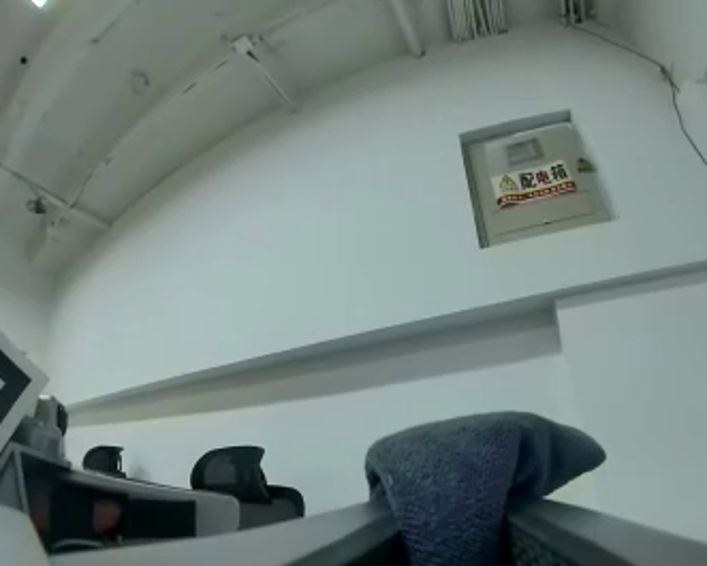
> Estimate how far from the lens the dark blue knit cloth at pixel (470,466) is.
Somewhere near 7.4 centimetres.
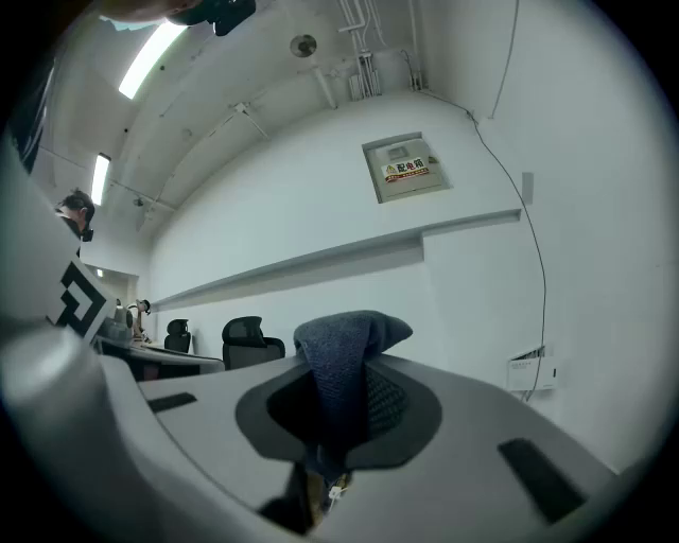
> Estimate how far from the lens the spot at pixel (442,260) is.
Somewhere near 75.5 centimetres.
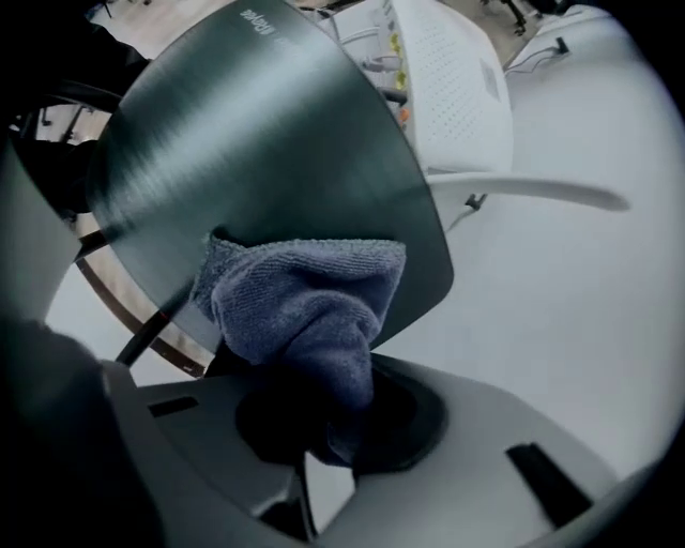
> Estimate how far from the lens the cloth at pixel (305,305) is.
Somewhere near 8.9 centimetres.
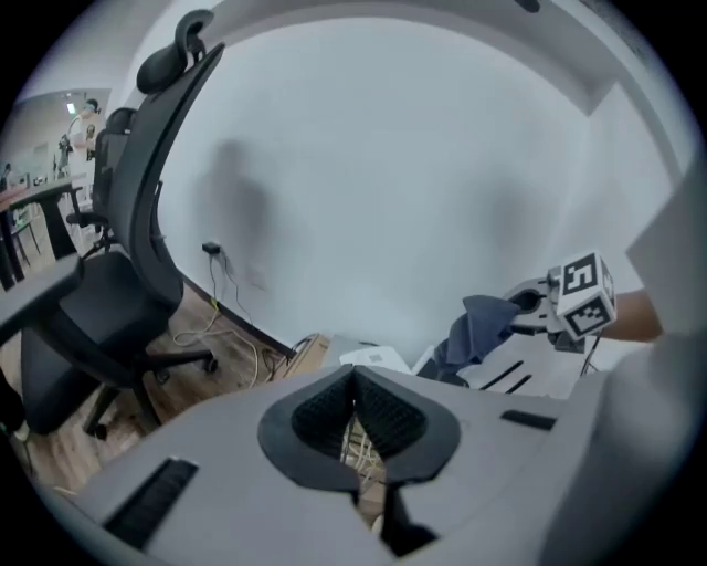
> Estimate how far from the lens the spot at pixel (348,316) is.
Somewhere near 54.9 centimetres.
